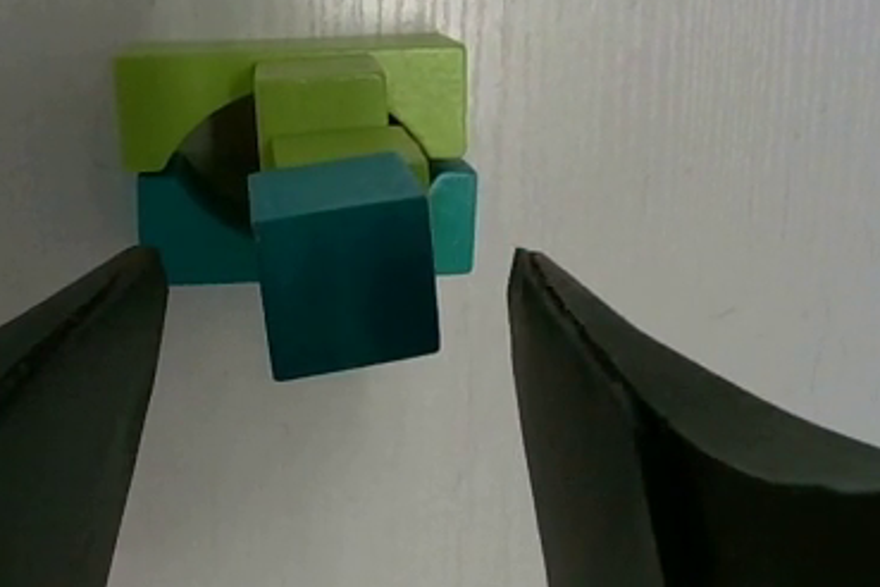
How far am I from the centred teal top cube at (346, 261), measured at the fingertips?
~1.4 centimetres.
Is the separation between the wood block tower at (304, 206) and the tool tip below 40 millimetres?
Yes.
